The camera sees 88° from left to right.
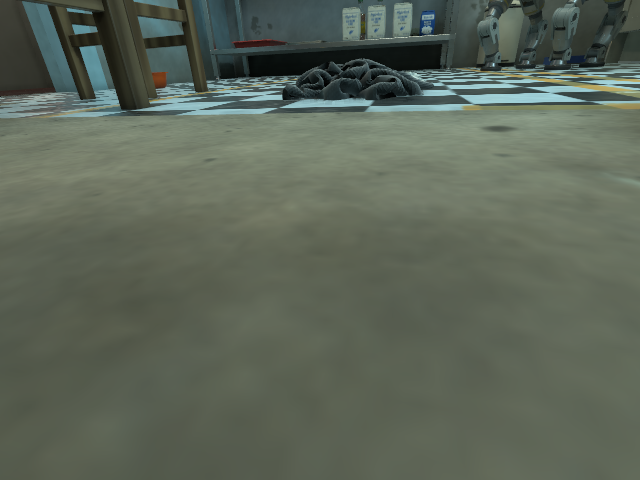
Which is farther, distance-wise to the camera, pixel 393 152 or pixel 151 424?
pixel 393 152

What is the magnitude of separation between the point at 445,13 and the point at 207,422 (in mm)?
3036

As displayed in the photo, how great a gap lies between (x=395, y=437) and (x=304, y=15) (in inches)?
125.85

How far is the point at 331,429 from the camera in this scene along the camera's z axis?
61 mm

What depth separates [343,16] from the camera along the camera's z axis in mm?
2226

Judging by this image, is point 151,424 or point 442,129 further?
point 442,129

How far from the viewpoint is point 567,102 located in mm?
451

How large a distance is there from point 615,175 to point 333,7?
300.6 centimetres

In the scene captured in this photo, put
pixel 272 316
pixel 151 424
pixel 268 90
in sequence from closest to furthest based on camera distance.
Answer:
pixel 151 424, pixel 272 316, pixel 268 90

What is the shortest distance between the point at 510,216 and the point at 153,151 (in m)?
0.279

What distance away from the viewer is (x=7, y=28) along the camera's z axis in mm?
2631

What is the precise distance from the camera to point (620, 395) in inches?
2.54

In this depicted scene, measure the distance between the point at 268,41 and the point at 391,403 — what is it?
2744mm

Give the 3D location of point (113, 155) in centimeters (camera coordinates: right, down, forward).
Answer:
(-17.6, -7.2, 28.2)

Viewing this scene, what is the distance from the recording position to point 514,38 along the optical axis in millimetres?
2203

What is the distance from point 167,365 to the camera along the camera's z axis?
7.6cm

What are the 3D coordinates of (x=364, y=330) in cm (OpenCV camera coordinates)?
(1.1, 2.3, 8.3)

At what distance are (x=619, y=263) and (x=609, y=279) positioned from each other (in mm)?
13

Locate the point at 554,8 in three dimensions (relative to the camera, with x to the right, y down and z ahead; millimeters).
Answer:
(1624, -1603, 2290)

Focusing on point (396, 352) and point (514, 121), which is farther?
point (514, 121)

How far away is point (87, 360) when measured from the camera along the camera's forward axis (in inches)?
3.09

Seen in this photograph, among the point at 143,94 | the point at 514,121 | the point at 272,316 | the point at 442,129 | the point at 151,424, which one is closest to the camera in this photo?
the point at 151,424

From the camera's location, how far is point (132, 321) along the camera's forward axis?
0.296ft
